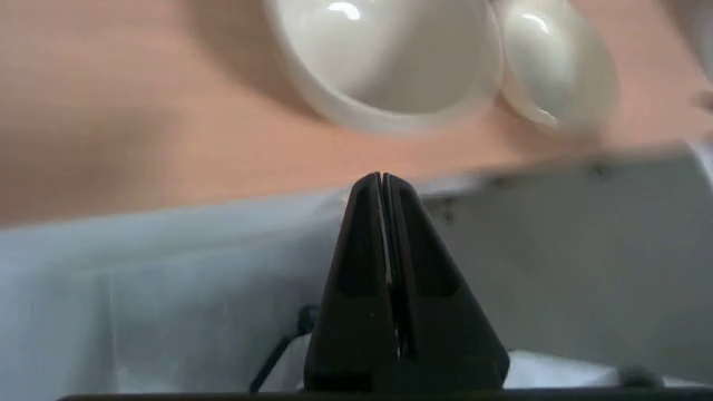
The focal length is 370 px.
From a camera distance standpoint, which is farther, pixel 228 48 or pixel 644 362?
pixel 644 362

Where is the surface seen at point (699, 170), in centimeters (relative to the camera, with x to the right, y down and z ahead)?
(44.7, -4.4, 46.8)

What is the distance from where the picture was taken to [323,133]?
0.751 feet

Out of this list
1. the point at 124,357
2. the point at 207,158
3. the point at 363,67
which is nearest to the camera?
the point at 207,158

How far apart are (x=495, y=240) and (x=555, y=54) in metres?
0.531

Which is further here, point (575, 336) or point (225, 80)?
point (575, 336)

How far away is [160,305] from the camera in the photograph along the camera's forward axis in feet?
2.800

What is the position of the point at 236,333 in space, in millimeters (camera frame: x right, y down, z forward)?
(-299, 323, 906)

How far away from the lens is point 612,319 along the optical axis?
2.078 ft

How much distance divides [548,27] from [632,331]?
546 mm

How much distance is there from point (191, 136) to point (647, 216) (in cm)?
62.5

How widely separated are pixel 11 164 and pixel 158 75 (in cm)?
8.0

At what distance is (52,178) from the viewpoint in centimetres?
16.7

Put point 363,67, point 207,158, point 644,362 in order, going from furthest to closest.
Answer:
point 644,362
point 363,67
point 207,158

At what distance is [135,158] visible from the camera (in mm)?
183

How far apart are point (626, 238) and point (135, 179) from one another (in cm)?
66.7

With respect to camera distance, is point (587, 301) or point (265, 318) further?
point (265, 318)

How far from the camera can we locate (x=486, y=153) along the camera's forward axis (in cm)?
28.0

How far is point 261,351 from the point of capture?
0.920 m

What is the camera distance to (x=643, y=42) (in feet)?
1.432

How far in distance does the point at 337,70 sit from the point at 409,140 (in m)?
0.069

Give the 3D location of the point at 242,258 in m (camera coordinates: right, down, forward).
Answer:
(-0.295, 0.141, 0.941)

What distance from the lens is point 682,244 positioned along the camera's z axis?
506mm
